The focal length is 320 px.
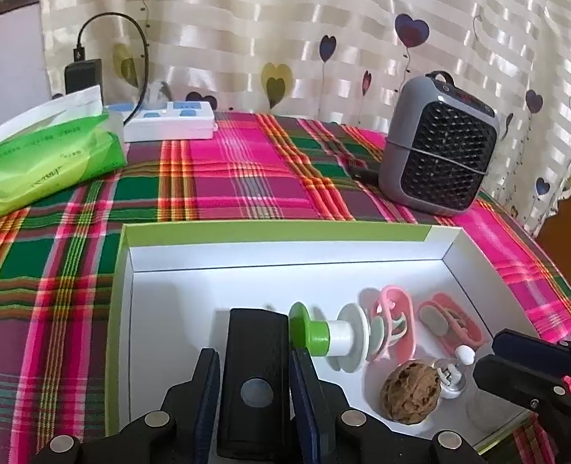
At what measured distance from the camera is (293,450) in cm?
9.2

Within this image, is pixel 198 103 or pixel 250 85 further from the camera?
pixel 250 85

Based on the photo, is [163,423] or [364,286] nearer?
[163,423]

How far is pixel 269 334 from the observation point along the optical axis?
0.129 meters

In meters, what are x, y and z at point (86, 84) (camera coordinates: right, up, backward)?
(-0.208, 0.170, -0.273)

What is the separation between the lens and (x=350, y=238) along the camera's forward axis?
202 mm

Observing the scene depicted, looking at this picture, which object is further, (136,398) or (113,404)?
(136,398)

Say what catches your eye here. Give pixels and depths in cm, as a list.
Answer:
- walnut [410, 393]: 12.1 cm
- power strip [172, 122]: 32.0 cm
- green tissue pack [47, 156]: 20.4 cm
- white box [286, 247]: 19.0 cm
- grey fan heater [439, 151]: 27.2 cm

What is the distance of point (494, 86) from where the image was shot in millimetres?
547

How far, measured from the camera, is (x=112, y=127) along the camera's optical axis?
0.783 feet

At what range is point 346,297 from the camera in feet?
0.626

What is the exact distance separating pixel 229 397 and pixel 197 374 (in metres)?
0.019

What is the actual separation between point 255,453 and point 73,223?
19.4 centimetres

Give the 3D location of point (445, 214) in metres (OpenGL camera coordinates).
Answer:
(0.174, 0.024, -0.317)

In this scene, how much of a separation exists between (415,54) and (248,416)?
61.8cm

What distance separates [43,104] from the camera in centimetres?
19.3

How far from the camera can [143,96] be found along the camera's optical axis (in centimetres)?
30.7

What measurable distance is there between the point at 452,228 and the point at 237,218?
16.6 centimetres
